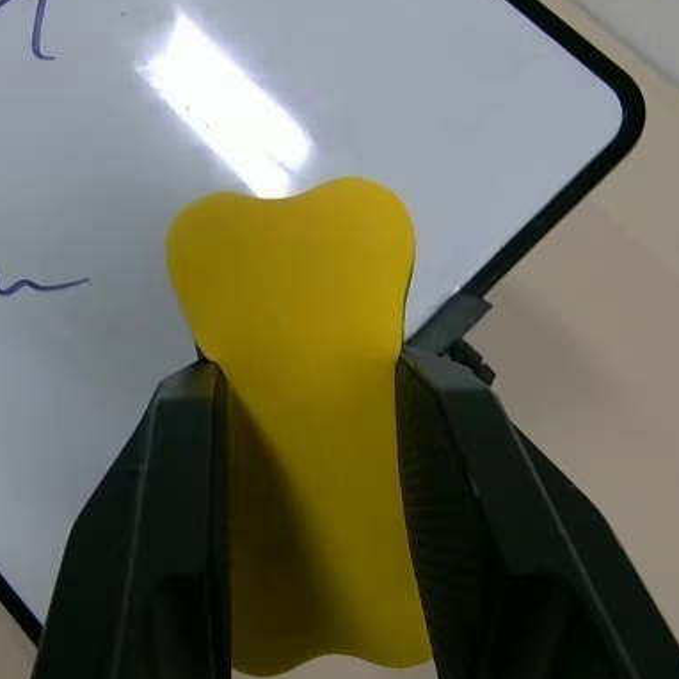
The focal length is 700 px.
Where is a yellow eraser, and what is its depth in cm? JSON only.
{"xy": [303, 354], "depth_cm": 9.9}
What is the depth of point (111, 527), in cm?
6.6
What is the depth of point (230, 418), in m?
0.096
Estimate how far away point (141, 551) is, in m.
0.062
